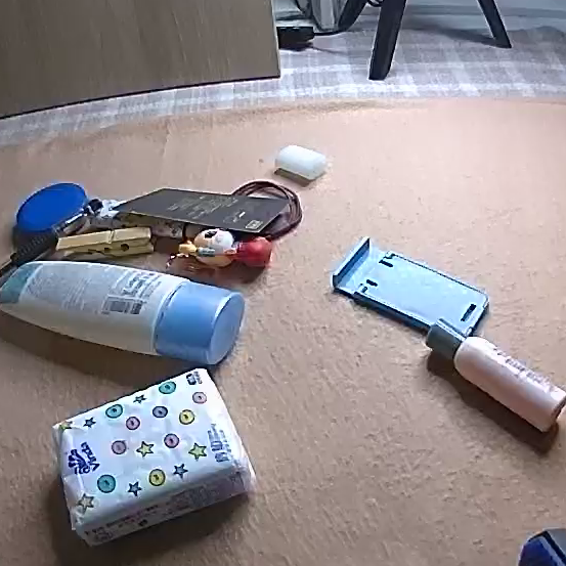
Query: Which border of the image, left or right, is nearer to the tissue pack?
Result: left
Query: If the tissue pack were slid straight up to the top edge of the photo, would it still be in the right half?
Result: no
